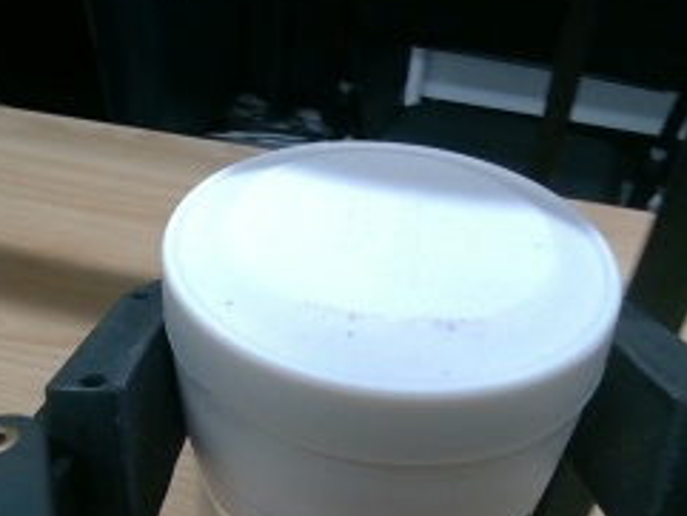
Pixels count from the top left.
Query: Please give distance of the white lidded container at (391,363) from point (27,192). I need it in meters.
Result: 0.269 meters.
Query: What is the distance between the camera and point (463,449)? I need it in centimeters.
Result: 6.4 centimeters.
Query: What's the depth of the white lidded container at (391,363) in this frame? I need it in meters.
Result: 0.062 meters.
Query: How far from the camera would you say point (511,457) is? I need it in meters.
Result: 0.068 meters.
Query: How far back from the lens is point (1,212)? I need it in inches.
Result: 10.4 inches.
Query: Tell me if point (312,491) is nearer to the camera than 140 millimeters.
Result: Yes.
